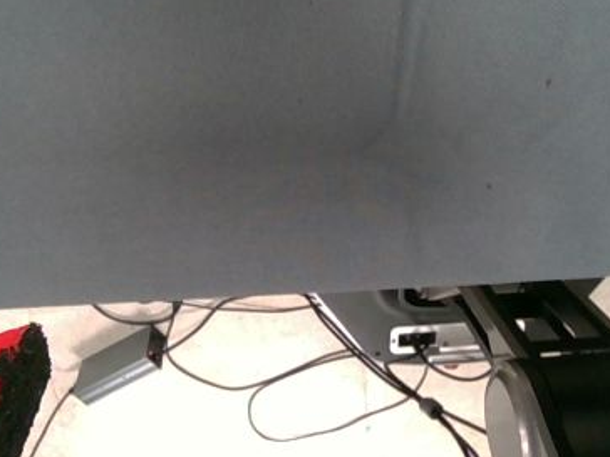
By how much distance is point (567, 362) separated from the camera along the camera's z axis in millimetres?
559

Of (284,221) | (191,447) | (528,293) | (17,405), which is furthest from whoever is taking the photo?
(191,447)

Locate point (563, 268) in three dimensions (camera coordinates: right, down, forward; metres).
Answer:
(0.095, 0.015, 0.242)

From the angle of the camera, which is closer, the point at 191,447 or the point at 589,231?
the point at 589,231

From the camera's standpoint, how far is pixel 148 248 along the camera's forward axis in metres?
0.22

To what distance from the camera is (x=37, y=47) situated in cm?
18.1

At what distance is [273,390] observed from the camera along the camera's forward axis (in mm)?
1489

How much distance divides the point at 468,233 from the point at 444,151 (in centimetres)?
3.5

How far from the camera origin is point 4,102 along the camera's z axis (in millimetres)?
190

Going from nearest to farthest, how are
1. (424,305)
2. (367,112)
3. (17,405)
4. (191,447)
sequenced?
(17,405) < (367,112) < (424,305) < (191,447)

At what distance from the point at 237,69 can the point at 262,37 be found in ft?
0.04

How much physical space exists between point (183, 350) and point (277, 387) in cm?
23.5

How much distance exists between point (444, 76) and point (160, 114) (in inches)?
3.41

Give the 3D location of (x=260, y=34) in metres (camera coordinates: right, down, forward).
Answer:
(-0.013, -0.055, 0.184)

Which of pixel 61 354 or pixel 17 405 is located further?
pixel 61 354

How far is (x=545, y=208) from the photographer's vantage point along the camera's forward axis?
22.6 cm

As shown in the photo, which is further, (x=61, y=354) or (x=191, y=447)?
(x=191, y=447)

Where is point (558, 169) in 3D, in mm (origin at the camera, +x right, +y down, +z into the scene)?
(84, -20, 217)

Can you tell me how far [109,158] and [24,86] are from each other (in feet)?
0.11

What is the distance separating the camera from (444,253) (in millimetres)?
234

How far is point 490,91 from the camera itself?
0.20 m

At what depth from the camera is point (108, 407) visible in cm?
149.8

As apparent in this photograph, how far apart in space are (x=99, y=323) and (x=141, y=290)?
1.19m
